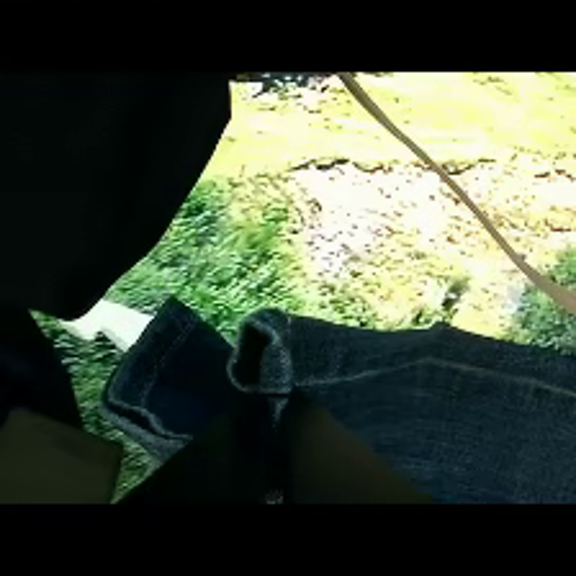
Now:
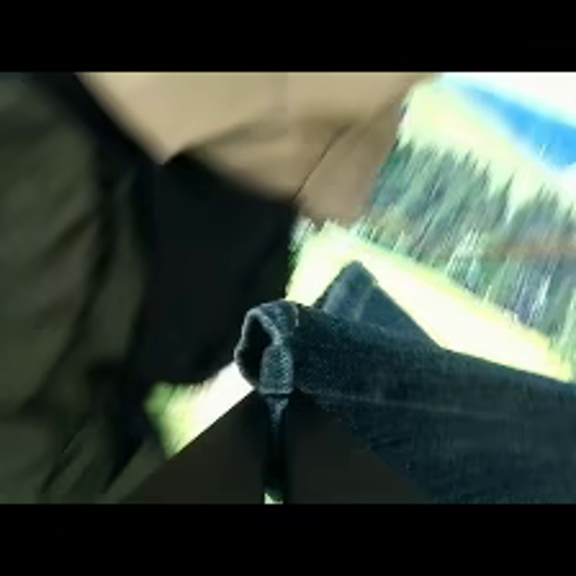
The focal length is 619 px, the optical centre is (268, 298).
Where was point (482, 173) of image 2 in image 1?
out of view
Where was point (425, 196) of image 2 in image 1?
out of view
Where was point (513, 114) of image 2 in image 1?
out of view
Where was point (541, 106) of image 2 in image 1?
out of view
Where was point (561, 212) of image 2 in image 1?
out of view
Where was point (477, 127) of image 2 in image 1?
out of view
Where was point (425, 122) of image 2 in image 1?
out of view
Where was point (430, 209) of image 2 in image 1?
out of view
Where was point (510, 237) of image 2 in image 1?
out of view
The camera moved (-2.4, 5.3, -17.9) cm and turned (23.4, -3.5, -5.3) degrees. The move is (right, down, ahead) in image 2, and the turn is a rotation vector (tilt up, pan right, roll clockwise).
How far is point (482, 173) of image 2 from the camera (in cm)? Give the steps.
In image 1: out of view, so can't triangulate
Depth ≈ 45.5 cm
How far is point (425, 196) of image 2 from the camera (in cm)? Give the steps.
In image 1: out of view, so can't triangulate
Depth ≈ 46.2 cm
